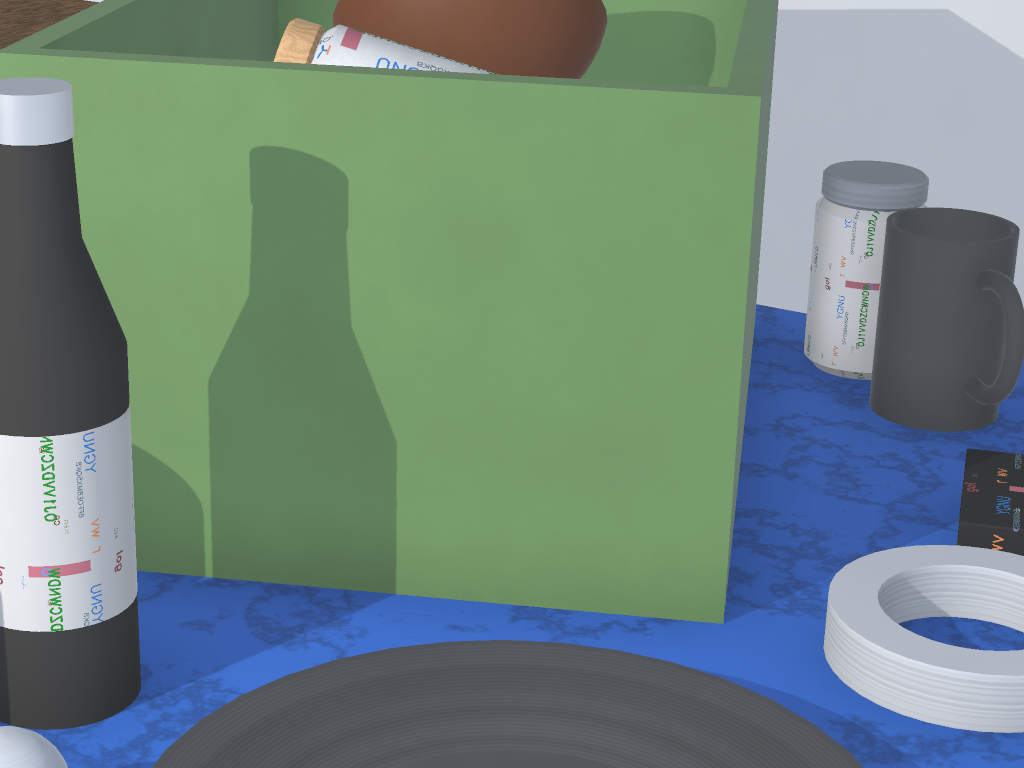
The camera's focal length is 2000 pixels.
**Question:** Between the bottle at [60, 439] and the jar at [853, 260], what's closest to the camera?
**Answer:** bottle

**Question:** How far away does pixel [771, 277] sit from the point where this was shot in centimetres? Number only.
**Answer:** 141.5

**Question:** I'd like the distance from the camera to pixel [89, 267]. Use centimetres. Number only.
**Answer:** 69.9

**Question:** Estimate depth: the mug at [947, 320]. Use centimetres. Number only.
**Answer:** 101.8

